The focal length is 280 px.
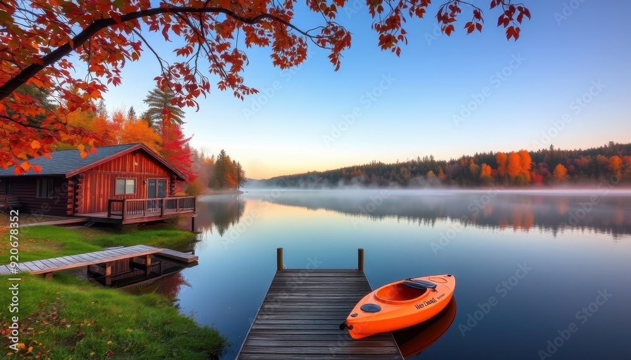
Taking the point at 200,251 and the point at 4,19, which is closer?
the point at 4,19

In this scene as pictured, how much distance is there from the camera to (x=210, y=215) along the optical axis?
33812 mm

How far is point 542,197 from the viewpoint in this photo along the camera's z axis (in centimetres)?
7962

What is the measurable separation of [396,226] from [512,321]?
17.7 metres

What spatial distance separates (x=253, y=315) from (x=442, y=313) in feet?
20.6

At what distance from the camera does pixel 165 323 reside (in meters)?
6.76

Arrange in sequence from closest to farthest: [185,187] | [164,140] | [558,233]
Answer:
[558,233]
[164,140]
[185,187]

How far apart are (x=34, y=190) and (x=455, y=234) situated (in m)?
30.7

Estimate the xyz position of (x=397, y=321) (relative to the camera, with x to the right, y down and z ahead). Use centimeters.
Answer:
(185, 319, 627)

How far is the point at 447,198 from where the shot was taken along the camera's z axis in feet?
247

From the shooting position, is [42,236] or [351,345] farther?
[42,236]

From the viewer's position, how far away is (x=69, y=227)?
1538 cm

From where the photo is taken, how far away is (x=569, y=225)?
2736 cm

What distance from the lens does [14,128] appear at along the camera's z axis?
3500 millimetres

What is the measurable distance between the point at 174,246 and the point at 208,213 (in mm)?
20262

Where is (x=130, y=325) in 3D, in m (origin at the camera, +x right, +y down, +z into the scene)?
(-4.07, 3.20, 6.15)

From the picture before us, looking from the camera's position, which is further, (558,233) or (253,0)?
(558,233)

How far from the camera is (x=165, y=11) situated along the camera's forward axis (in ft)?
10.4

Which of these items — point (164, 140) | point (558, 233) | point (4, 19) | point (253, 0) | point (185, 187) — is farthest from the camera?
point (185, 187)

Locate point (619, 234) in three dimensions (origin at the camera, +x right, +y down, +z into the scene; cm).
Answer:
(2453, 438, 2255)

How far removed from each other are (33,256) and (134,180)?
1021 cm

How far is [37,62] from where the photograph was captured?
8.98 ft

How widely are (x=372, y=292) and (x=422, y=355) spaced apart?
2.02 m
